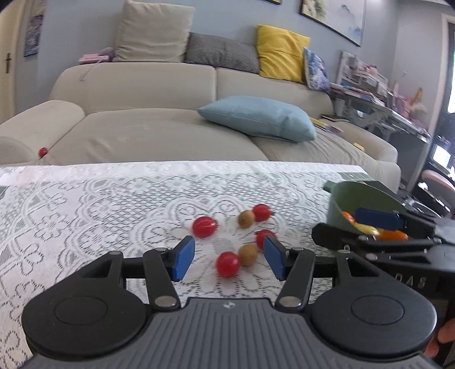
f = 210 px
Input: Is the tomato at [227, 264] too wide for the robot's fingers, which open to 10 millimetres?
Output: Yes
Input: Given a maximum jaw aperture of 10 millimetres, is the longan at [248, 255] too wide to be grasped between the jaws?
Output: Yes
Input: the spot where the longan at [248, 255] is: what camera-relative move (left/right, up/down, forward/back) gets the tomato at [227, 264] there? Measure in millimetres. Positive means right and up and forward.
Output: (25, 4, 21)
